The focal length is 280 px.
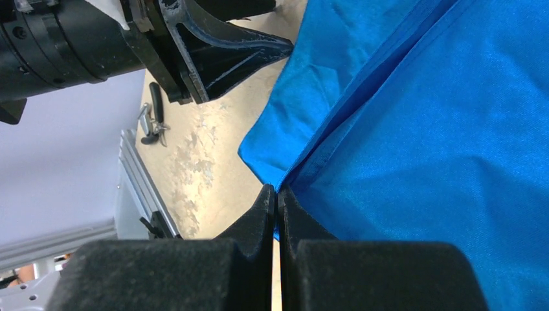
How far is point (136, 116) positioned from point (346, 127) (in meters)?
0.51

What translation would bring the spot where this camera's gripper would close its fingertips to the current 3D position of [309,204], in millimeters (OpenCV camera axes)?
(22, 15, 44)

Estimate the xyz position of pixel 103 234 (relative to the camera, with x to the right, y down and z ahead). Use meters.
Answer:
(-0.444, 0.186, 0.700)

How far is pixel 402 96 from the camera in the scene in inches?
6.33

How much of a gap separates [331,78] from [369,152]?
0.206ft

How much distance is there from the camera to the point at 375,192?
18.1cm

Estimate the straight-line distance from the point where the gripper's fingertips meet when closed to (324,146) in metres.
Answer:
0.05

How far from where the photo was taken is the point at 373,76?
0.541 ft

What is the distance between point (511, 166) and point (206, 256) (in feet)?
0.51

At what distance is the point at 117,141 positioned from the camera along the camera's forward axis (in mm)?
572

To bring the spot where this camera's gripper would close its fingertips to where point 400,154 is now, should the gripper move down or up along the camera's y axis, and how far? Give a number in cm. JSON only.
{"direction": "up", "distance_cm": 1.9}

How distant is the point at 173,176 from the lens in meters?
0.43

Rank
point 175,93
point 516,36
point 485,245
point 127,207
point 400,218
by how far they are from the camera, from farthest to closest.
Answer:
point 127,207
point 175,93
point 400,218
point 485,245
point 516,36

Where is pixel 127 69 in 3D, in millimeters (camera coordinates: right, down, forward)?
(-94, -57, 173)

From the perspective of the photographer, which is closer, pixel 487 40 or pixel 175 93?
pixel 487 40

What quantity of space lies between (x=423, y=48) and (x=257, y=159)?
15.9cm

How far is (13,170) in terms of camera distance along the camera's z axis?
1.595 ft

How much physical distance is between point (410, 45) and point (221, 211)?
269 millimetres

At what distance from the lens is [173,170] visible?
42.7 centimetres

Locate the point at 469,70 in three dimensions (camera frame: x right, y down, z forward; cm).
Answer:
(9.4, -4.5, 13.8)

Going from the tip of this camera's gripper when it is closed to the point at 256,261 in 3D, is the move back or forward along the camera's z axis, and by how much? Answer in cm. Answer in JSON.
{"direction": "back", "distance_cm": 10.6}

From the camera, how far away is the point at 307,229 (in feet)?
0.28

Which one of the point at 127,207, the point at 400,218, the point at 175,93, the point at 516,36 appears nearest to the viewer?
the point at 516,36

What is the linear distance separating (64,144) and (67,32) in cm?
46.2

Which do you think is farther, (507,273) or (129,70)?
(129,70)

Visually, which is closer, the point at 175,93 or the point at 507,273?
the point at 507,273

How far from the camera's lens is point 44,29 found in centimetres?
14.2
